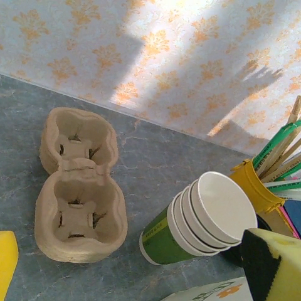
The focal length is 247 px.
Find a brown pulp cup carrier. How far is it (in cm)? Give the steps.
Pixel: (77, 188)
Edges: (43, 185), (117, 185)
Apparent size = 117 - 43 = 74 px
Real size ≈ 9.6 cm
Depth = focal length × real size / apparent size = 247 × 9.6 / 74 = 32.0 cm
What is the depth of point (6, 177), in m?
0.352
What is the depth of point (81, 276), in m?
0.322
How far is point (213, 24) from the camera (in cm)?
44.5
